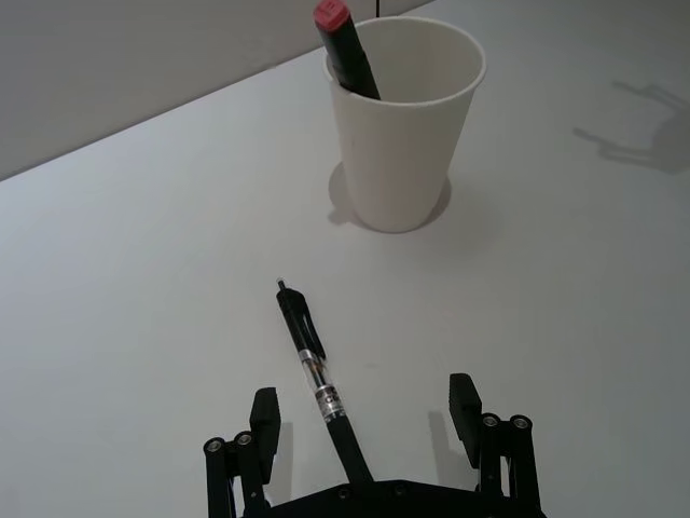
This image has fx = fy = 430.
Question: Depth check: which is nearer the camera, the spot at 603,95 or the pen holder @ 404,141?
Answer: the pen holder @ 404,141

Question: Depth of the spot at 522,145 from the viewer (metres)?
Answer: 0.368 metres

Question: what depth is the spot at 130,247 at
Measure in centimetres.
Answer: 29.8 centimetres

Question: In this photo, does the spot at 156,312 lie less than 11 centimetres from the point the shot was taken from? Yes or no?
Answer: no

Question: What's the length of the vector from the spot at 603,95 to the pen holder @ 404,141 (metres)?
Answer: 0.305 metres

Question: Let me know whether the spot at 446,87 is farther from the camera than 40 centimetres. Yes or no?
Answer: no

